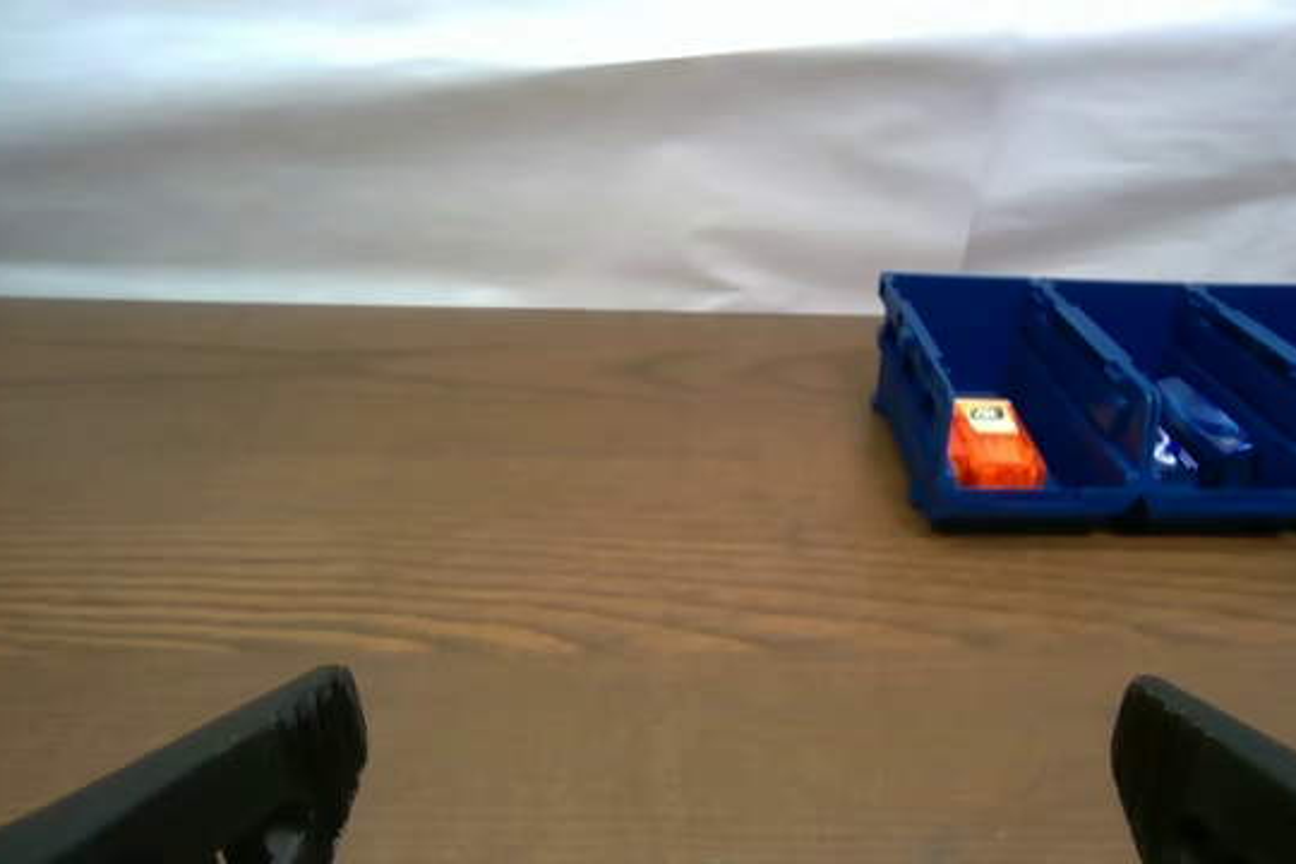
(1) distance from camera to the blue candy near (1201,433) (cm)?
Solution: About 41.2 cm.
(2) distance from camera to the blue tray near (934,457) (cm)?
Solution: About 38.6 cm.
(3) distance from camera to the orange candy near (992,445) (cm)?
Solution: About 40.1 cm.
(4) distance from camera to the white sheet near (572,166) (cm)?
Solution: About 56.5 cm.
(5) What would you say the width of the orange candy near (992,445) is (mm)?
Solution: About 43 mm.
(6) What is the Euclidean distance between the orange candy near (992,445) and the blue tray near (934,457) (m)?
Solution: About 0.038 m.
